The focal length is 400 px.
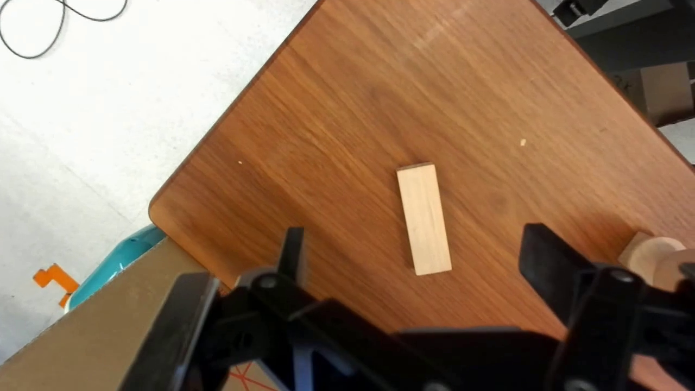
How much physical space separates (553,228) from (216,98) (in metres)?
1.027

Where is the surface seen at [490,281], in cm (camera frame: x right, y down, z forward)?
(12.2, 7.3, 34.1)

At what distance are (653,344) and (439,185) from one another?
0.218 metres

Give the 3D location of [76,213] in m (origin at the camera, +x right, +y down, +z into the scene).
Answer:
(-0.862, 0.056, 1.268)

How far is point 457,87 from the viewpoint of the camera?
309 millimetres

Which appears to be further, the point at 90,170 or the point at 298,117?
the point at 90,170

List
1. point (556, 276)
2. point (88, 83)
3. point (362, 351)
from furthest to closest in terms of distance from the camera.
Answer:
point (88, 83)
point (556, 276)
point (362, 351)

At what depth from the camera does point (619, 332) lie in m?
0.088

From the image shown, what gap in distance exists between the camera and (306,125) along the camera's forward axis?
32.5 centimetres

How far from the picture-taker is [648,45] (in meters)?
0.512

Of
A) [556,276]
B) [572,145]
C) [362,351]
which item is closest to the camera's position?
[362,351]

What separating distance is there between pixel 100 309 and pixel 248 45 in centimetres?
97.0

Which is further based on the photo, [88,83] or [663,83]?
[88,83]

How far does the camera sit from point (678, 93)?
2.851ft

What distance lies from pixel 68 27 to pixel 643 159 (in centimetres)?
137.7

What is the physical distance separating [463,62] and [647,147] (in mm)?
157

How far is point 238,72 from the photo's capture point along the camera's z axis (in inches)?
44.08

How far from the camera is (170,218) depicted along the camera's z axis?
35.3 cm

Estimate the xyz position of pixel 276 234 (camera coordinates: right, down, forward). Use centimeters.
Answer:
(-6.2, 3.4, 34.8)

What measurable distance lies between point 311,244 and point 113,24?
1116mm

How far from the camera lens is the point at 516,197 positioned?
32.4 centimetres

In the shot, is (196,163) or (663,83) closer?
(196,163)

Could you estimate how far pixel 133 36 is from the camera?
1.116 meters
